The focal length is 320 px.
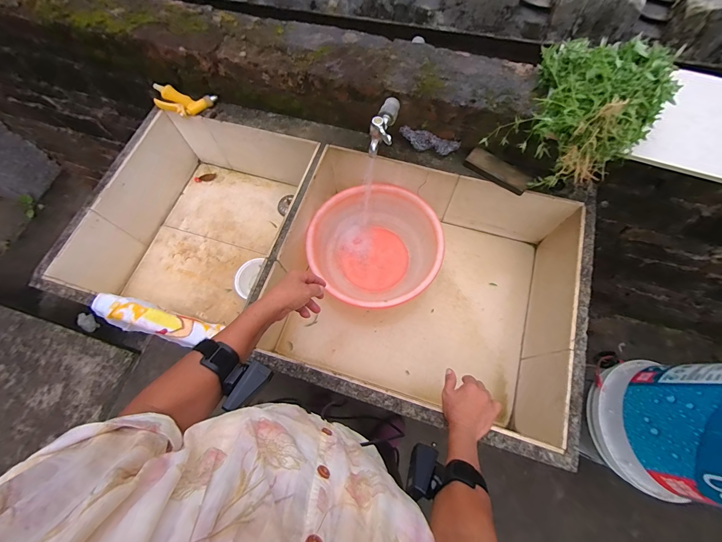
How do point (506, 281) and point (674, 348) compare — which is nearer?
point (506, 281)

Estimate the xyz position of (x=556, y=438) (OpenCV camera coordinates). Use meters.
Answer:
(0.342, 0.293, 0.556)

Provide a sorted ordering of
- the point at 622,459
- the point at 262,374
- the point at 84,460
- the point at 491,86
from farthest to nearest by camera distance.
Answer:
the point at 622,459, the point at 491,86, the point at 262,374, the point at 84,460

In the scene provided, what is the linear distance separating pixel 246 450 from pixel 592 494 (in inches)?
54.84

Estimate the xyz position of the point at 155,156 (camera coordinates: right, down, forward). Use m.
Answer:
(-0.551, -0.306, 0.853)

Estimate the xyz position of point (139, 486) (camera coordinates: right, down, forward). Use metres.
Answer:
(-0.137, 0.133, 0.197)

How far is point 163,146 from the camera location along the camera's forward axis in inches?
34.10

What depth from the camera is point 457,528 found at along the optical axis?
347 millimetres

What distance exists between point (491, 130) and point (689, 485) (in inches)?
32.13

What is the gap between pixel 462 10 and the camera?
3.666 feet

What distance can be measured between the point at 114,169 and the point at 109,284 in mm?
296

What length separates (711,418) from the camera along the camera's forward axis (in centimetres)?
58.0

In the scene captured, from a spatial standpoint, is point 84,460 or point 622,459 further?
point 622,459

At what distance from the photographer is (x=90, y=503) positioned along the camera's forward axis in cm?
17.0

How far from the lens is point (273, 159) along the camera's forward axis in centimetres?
88.8

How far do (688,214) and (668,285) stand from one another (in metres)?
0.41

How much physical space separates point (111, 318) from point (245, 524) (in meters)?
0.63

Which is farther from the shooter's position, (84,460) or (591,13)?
(591,13)

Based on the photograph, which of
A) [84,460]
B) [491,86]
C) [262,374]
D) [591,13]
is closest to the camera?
[84,460]

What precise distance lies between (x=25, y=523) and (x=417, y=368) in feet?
2.27

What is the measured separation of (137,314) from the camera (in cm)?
64.3

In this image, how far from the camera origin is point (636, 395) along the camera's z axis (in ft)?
2.41

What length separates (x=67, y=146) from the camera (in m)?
1.45
